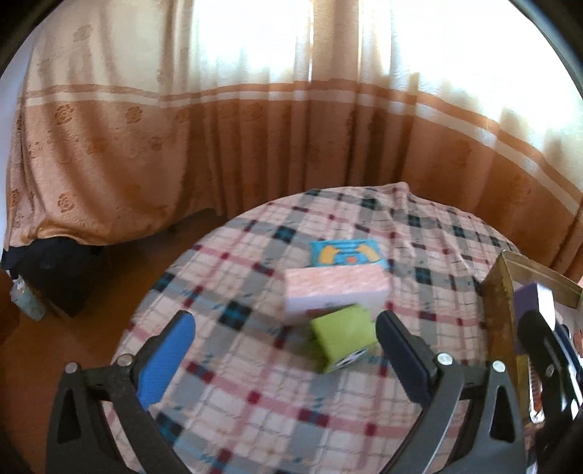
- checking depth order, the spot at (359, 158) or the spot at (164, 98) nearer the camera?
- the spot at (359, 158)
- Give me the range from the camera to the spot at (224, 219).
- 127.6 cm
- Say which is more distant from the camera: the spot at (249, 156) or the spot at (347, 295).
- the spot at (249, 156)
